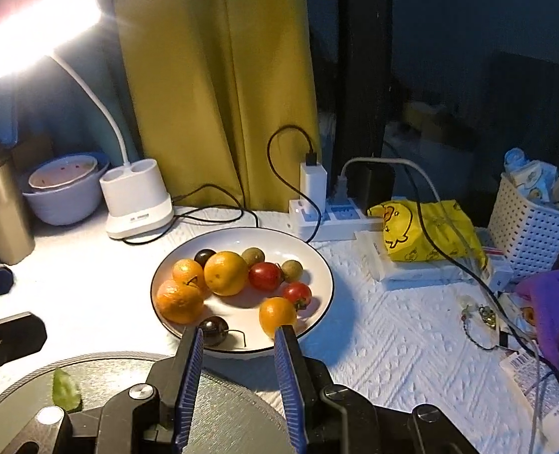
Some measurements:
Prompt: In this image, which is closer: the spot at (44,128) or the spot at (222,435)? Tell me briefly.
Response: Looks like the spot at (222,435).

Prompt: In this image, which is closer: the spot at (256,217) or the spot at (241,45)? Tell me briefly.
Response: I'd say the spot at (241,45).

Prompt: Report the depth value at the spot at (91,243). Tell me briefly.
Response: Estimated at 0.376 m.

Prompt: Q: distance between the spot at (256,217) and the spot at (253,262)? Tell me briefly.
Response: Around 0.125 m, point to point.

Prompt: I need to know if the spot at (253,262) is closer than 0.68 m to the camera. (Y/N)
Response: Y

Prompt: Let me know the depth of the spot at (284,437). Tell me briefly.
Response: I'd say 0.184 m.

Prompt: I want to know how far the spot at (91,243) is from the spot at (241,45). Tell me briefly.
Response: Just about 0.333 m.

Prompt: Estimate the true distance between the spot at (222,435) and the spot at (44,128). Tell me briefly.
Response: roughly 0.570 m

